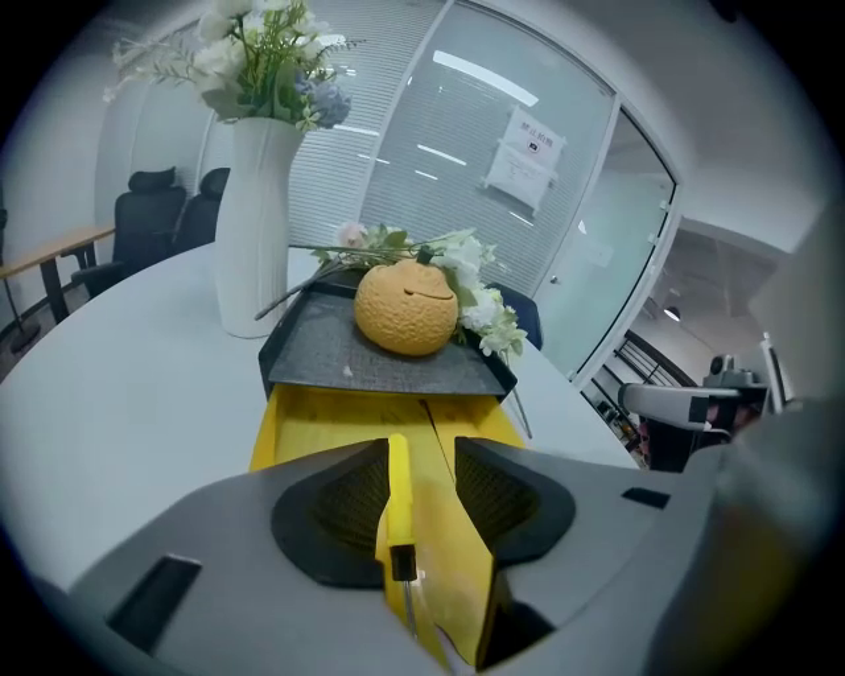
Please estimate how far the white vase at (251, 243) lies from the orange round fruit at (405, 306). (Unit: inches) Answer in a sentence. The vector from the white vase at (251, 243) to the orange round fruit at (405, 306) has a length of 6.9 in.
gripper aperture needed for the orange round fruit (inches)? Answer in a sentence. Edge to edge, the orange round fruit spans 3.4 in.
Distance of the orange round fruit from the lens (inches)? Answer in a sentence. The range from the camera to the orange round fruit is 5.7 in.
